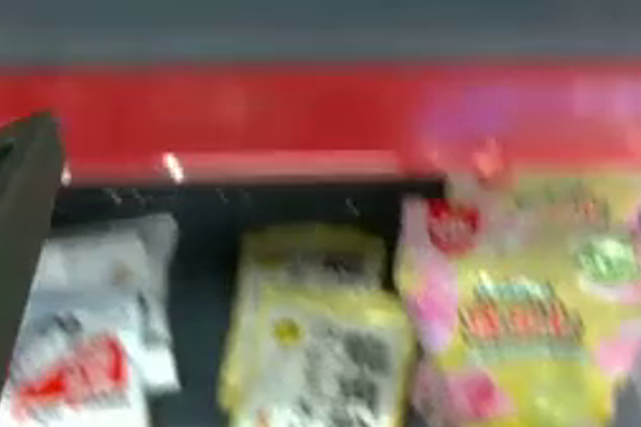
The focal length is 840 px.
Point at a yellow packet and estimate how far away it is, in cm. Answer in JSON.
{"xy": [319, 420], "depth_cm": 65.6}
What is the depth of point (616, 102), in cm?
31.1
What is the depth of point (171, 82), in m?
0.306
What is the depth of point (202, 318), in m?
0.754
